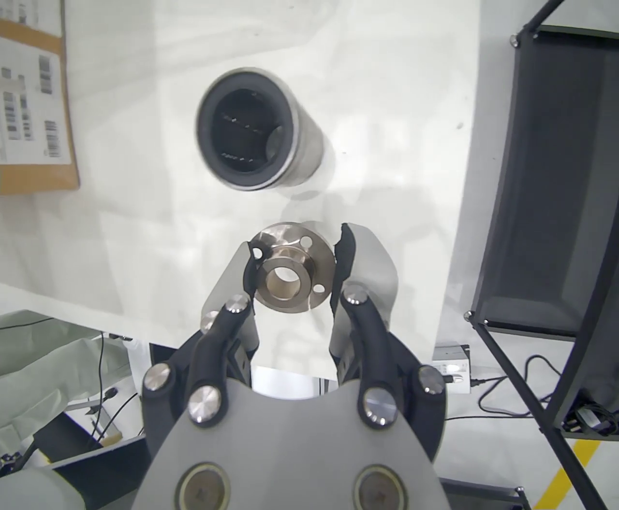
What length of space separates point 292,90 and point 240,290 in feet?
0.456

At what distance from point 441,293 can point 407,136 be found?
0.368ft

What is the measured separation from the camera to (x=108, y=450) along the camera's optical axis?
1.414 feet

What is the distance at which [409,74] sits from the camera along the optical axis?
0.134 meters

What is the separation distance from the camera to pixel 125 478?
1.417ft

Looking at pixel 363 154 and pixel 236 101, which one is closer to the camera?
pixel 236 101

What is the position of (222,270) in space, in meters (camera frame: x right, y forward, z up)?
(-0.072, 0.209, -0.022)

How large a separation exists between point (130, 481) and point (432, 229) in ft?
2.447

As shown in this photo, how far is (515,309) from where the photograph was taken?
65.4 cm

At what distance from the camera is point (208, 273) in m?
0.214

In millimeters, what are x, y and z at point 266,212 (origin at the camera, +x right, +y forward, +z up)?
(-28, 183, 27)

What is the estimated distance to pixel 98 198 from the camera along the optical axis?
0.224m

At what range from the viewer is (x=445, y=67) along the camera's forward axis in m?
0.128

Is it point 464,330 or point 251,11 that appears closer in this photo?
point 251,11

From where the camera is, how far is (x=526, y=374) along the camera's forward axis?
72.6cm

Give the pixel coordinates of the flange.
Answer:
(290, 279)

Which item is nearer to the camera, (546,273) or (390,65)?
(390,65)

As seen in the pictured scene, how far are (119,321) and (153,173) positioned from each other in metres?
0.192
